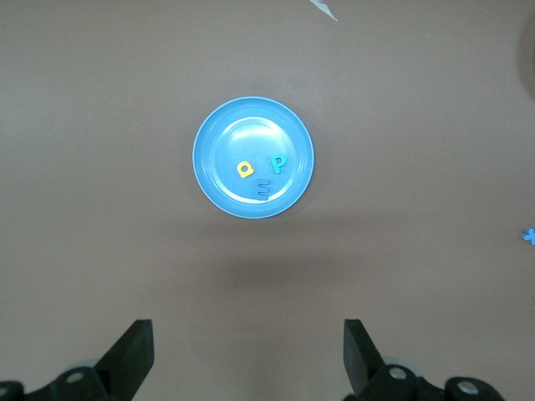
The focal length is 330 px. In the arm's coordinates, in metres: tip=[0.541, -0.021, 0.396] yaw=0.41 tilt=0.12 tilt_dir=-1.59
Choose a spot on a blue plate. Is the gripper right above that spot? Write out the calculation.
Blue plate: pixel (253, 150)
Spot straight below the gripper: (275, 196)
Error right in the picture ≈ -0.035 m
Error up in the picture ≈ 0.076 m
Picture right, in the arm's axes = (cos(yaw), sin(yaw)) = (cos(0.41), sin(0.41)) = (0.917, 0.399)
Picture up, in the arm's axes = (-sin(yaw), cos(yaw)) = (-0.399, 0.917)
Move = error right × picture right + error up × picture up = -0.035 × (0.917, 0.399) + 0.076 × (-0.399, 0.917) = (-0.062, 0.056) m
Target = tip + move = (0.541, -0.021) + (-0.062, 0.056) = (0.479, 0.035) m
Distance to move = √((-0.062)² + 0.056²) = 0.084 m
Lined up (within 0.02 m)? 0.084 ≥ 0.02, so no
